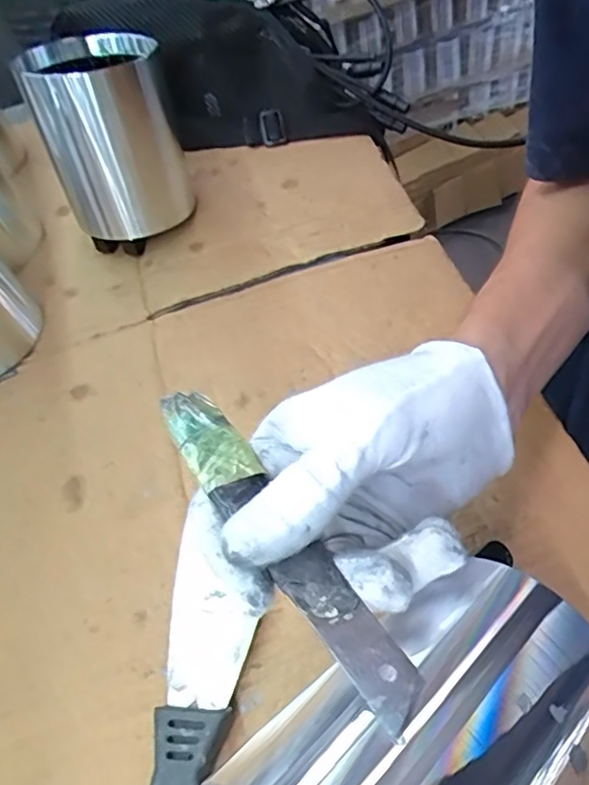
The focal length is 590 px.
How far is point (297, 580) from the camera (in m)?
0.191
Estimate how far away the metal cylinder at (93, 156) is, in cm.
41.7
